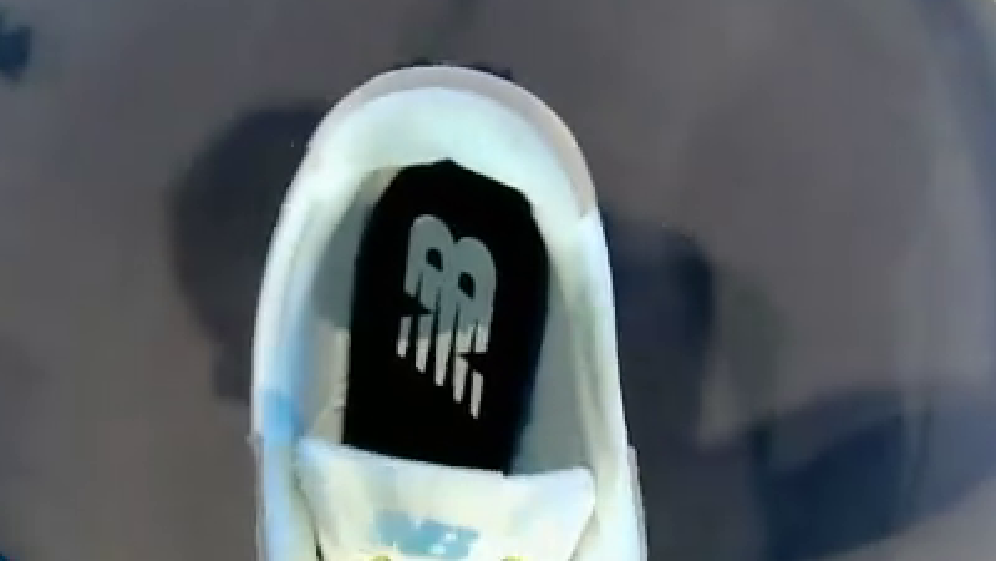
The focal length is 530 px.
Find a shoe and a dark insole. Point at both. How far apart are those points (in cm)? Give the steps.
Shoe: pixel (439, 407), depth ≈ 16.1 cm
Dark insole: pixel (449, 270), depth ≈ 15.5 cm
Difference in the image plane ≈ 4.1 cm
Depth difference = 16.1 - 15.5 = 0.6 cm
Distance = √(difference in the image plane² + depth difference²) = √(4.1² + 0.6²) = 4.1 cm
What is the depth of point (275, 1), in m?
0.18
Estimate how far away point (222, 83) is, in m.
0.18
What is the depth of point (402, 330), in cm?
15.8
